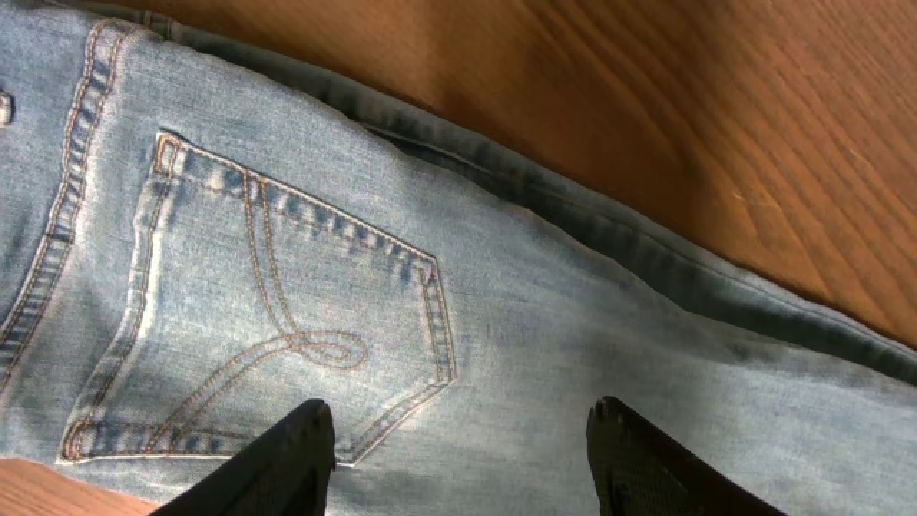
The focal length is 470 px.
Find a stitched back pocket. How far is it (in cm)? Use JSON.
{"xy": [284, 313], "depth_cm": 19.9}
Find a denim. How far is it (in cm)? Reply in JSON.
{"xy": [281, 245], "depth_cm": 18.8}
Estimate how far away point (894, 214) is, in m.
0.259
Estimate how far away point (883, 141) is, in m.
0.251
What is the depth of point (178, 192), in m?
0.174
